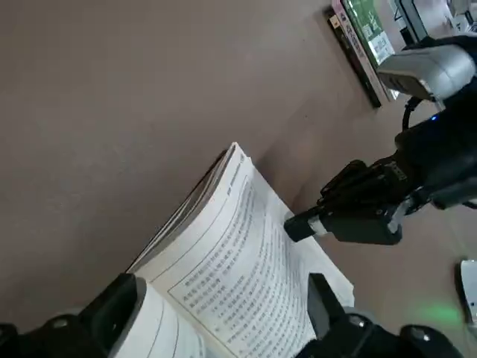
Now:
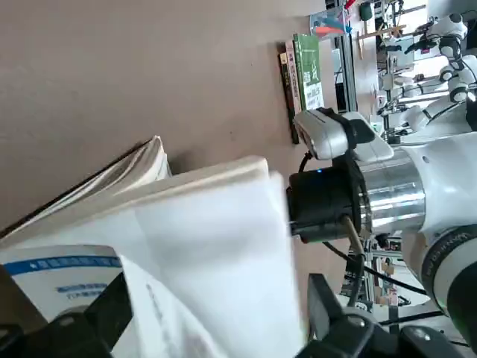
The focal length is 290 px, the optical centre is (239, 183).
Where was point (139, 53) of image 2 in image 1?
[193, 67]
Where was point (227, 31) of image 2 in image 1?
[269, 15]
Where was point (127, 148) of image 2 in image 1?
[211, 164]
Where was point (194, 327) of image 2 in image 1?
hidden
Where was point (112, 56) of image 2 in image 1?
[170, 78]
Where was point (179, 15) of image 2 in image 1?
[218, 16]
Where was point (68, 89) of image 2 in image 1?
[141, 123]
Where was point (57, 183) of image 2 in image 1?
[158, 217]
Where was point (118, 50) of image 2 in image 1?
[173, 71]
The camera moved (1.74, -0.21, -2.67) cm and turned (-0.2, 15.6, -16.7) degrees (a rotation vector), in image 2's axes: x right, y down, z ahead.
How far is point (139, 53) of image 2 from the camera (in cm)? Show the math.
Match in image 1: (193, 67)
Lens distortion: small
With the camera's turn undone = (193, 67) rotated by (0.2, -15.6, 16.7) degrees = (147, 37)
Shift in y = 37 - 53 = -16 px
Pixels from centre = 37 - 183 = -146 px
Depth = (focal length * move down - pixels from centre * move ahead) / shift = (290 * (-0.21) - (-146) * (-2.67)) / (-16) = (-60.9 - 389.82) / (-16) = -450.72 / (-16) = 28.2 cm
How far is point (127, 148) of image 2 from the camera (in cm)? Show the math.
Match in image 1: (211, 164)
Lens distortion: small
With the camera's turn undone = (211, 164) rotated by (0.2, -15.6, 16.7) degrees = (136, 142)
Shift in x = 136 - 127 = 9 px, too small to triangulate
Estimated depth: about 27.2 cm
